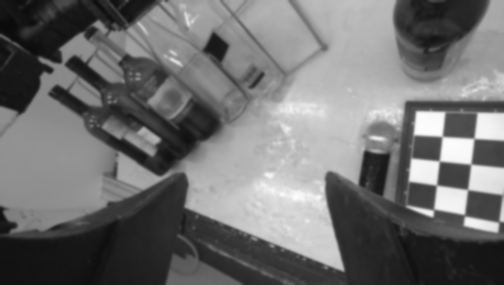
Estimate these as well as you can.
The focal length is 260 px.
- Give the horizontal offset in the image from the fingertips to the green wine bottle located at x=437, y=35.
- right by 16.4 centimetres
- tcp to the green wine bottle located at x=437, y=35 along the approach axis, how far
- 14.6 centimetres
